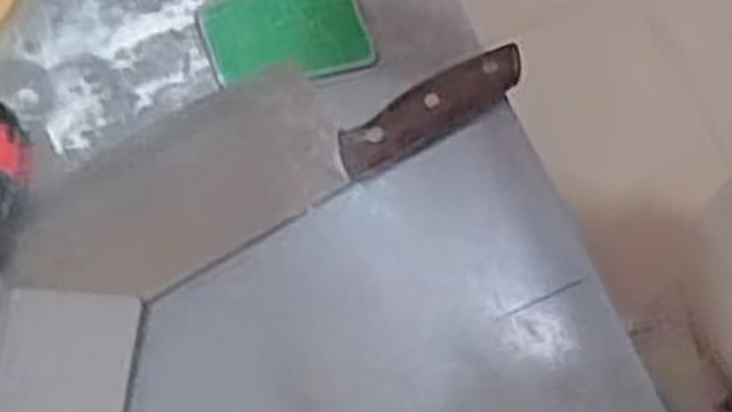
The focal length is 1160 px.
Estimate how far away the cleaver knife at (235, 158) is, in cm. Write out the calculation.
Edge pixels: (39, 290), (502, 46)
True size across the view: about 31.1 cm
Apparent size = sqrt((502 - 39)^2 + (290 - 46)^2) = 523 px
Depth = focal length * true size / apparent size = 1160 * 31.1 / 523 = 69.0 cm
